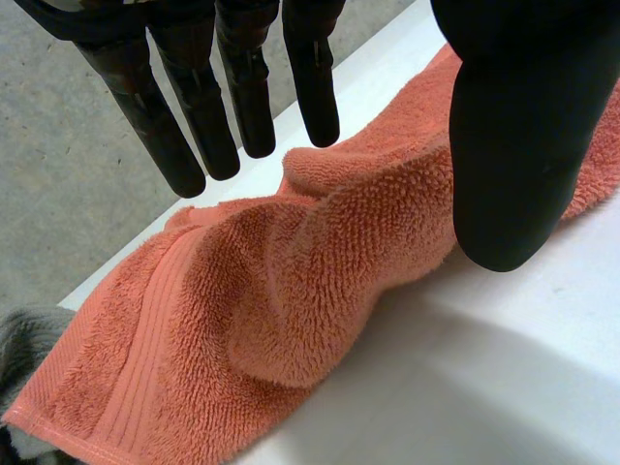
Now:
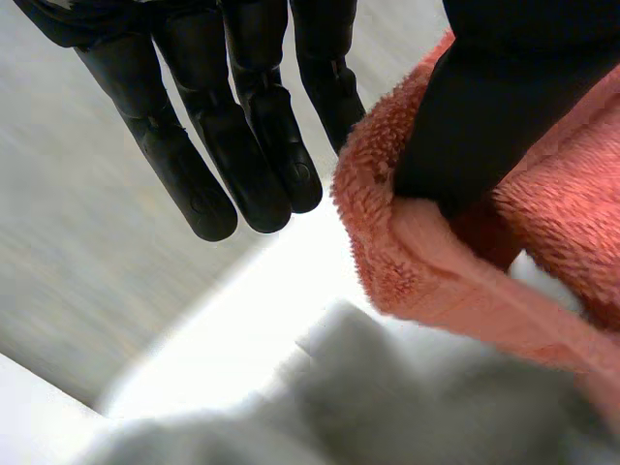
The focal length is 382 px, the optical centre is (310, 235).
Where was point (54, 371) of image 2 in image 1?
out of view
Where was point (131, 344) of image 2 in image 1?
hidden
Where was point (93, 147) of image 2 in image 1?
out of view
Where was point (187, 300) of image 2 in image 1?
[69, 274]
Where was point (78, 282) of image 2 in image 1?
out of view
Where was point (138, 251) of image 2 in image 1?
[14, 224]
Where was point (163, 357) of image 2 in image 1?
hidden
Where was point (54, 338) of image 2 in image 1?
out of view
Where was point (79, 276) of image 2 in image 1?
out of view
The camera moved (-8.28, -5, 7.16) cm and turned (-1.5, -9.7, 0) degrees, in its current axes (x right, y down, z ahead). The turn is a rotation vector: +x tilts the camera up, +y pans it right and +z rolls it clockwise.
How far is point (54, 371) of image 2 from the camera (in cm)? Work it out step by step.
Same point in image 1: out of view, so can't triangulate
Depth by eye ~ 49.7 cm
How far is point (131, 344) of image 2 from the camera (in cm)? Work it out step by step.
Same point in image 1: hidden, so can't triangulate
Depth by eye ~ 52.4 cm
